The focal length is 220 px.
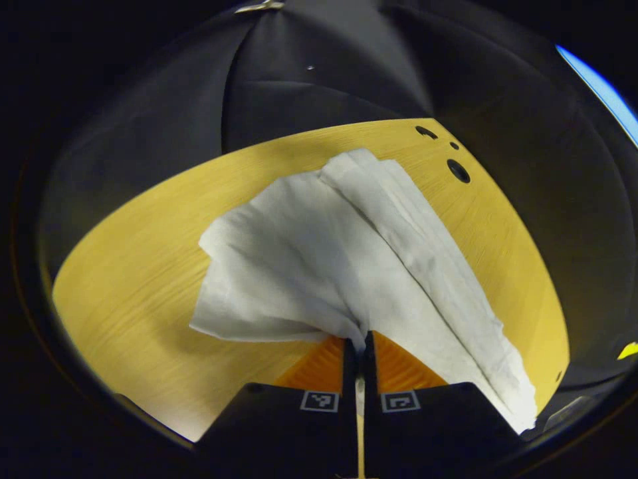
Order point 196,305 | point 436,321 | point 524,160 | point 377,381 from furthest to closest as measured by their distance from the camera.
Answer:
point 524,160 → point 436,321 → point 196,305 → point 377,381

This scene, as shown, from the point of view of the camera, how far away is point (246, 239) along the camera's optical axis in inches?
5.21

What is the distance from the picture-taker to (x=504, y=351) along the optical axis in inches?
5.40

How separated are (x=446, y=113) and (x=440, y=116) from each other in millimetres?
20

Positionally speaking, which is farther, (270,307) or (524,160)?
(524,160)

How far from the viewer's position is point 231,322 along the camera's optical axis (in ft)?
0.372

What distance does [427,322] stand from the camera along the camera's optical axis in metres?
0.152

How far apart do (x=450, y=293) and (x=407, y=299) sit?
4.5cm

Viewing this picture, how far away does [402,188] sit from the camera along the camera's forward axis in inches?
7.54

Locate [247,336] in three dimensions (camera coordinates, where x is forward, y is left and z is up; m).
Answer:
(0.113, 0.046, -0.065)

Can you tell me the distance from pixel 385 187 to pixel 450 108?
1.169ft

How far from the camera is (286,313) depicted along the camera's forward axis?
12.1cm

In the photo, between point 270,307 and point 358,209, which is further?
point 358,209

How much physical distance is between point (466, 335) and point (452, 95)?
1.558ft

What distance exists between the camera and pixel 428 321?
15.3cm

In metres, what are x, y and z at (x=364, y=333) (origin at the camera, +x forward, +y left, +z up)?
(0.129, -0.029, -0.073)

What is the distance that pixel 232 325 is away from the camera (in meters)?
0.113
